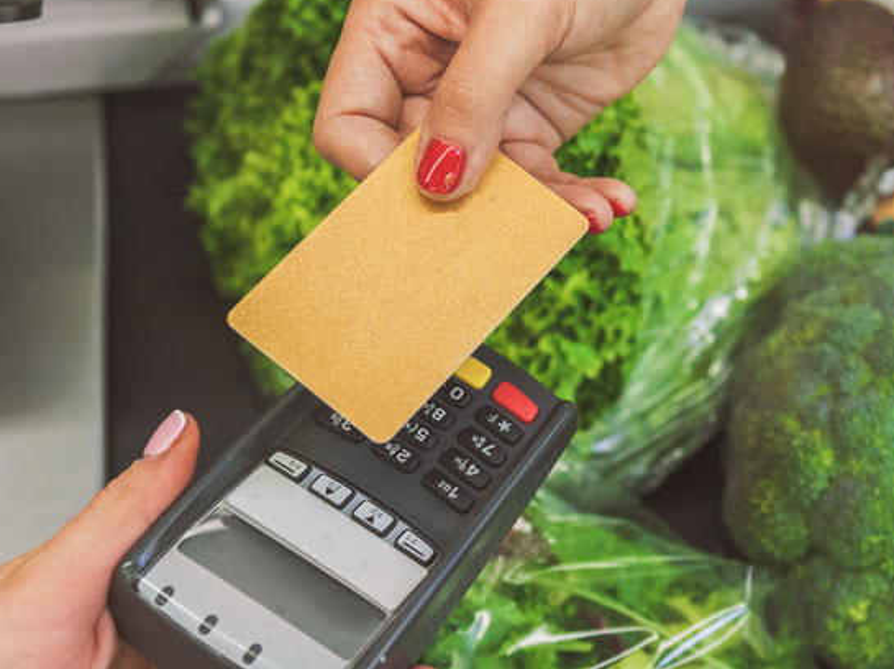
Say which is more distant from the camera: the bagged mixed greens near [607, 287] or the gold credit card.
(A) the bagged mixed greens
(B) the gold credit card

A

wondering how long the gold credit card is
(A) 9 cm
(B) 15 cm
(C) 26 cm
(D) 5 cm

A

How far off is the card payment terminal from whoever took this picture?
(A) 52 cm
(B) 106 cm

A

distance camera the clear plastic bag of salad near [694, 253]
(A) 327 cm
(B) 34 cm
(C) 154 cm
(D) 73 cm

D

